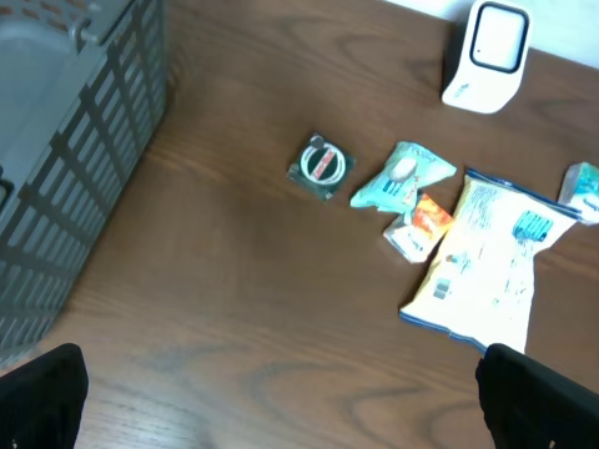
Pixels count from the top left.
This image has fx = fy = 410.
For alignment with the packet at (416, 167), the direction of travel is right.
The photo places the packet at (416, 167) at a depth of 49.3 centimetres.
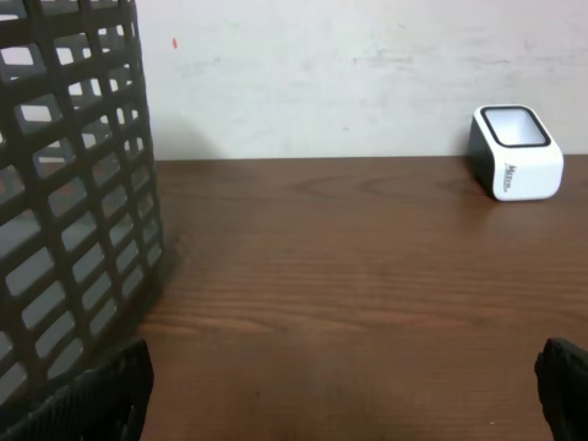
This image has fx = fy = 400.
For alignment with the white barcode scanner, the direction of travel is right.
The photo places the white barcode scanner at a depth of 47.5 centimetres.
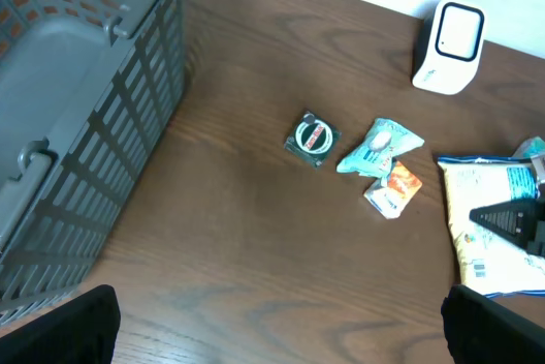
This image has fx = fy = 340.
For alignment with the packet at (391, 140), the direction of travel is right.
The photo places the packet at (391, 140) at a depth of 49.8 centimetres.
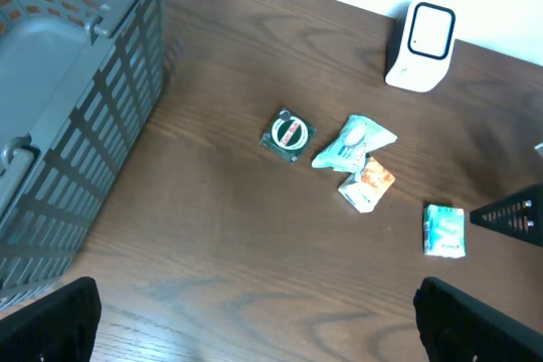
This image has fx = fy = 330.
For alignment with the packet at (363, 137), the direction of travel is right.
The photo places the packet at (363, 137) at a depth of 49.3 centimetres.
